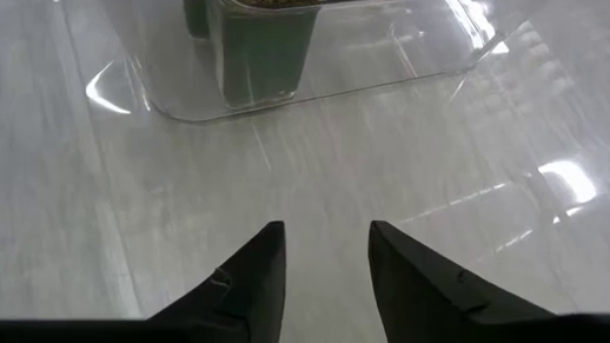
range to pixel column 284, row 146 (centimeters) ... 22
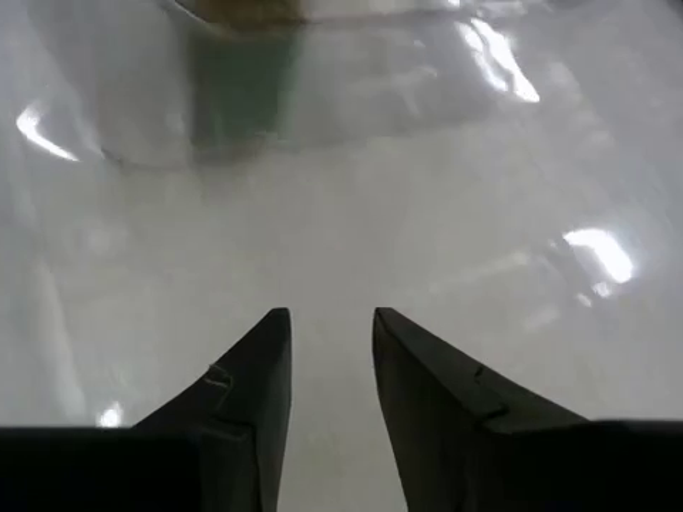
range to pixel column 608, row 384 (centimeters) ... 24
